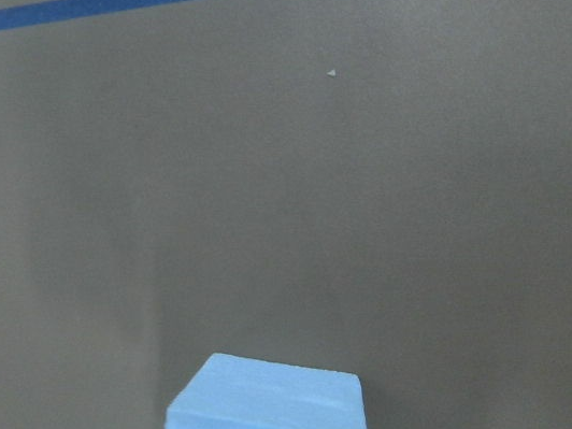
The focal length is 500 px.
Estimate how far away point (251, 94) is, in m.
0.210
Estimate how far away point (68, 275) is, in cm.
22.2
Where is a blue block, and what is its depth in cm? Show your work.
Position in the image: (239, 399)
Endpoints: (176, 396), (361, 396)
Size in the image = 361 - 176 = 185 px
Physical size ≈ 6.5 cm
Distance from the camera = focal length · physical size / size in the image = 500 · 6.5 / 185 = 17.6 cm
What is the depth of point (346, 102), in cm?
20.3
